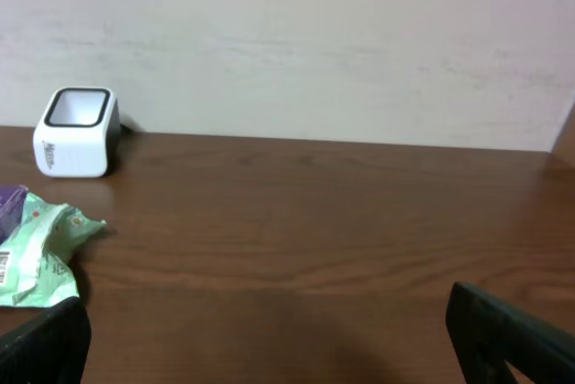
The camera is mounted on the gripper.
Which way should I slide the crop box to centre the packet at (22, 277), right or left? Answer in JSON.
Answer: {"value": "left"}
For someone facing the lens head-on, which arm, left or right, would have to reach across their body to touch the packet at (22, 277)? Answer in JSON.
Answer: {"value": "left"}
